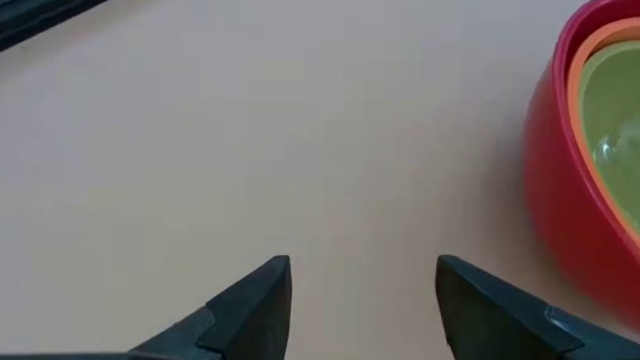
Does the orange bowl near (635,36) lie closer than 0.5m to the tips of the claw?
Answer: Yes
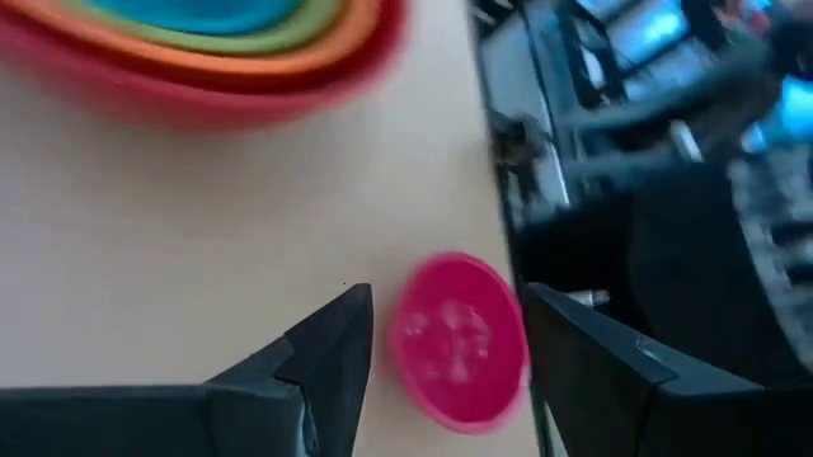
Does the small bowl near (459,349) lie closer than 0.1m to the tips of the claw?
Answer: No
